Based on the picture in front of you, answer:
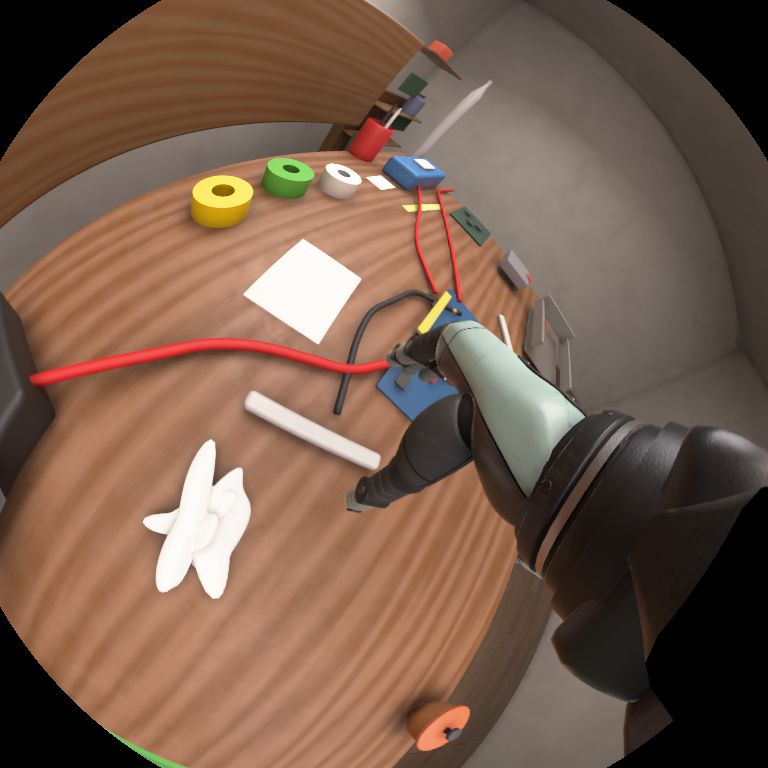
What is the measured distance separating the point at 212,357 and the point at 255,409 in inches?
3.67

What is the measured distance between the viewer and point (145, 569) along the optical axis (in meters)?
0.161

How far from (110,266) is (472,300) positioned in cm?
81.7

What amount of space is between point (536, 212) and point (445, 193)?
6.139ft

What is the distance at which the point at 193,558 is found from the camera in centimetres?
19.3

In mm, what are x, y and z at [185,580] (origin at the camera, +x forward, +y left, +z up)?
(185, 226, -223)

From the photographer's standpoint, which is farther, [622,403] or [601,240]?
[622,403]

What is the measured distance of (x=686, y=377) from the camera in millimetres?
1840

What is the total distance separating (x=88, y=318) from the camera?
19.3 centimetres

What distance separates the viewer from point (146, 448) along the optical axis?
215mm

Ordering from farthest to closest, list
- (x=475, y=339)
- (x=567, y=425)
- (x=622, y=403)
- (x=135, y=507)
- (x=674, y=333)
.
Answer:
(x=622, y=403), (x=674, y=333), (x=135, y=507), (x=475, y=339), (x=567, y=425)

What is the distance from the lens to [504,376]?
0.088 m

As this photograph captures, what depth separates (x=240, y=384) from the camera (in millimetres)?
307

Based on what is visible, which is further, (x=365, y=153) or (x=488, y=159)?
(x=488, y=159)

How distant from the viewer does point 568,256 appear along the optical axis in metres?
2.142

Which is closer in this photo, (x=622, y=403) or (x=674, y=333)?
(x=674, y=333)

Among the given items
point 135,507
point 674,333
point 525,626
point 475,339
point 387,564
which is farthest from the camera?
point 674,333

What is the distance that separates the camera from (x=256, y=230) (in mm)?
388

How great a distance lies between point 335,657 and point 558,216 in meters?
3.244

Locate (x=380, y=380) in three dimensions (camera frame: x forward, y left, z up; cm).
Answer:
(42.1, 0.6, 0.6)

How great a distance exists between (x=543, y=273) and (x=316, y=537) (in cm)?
316.7

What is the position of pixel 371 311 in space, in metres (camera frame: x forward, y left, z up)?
(0.454, 0.022, 0.126)

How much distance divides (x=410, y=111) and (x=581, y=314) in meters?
2.715
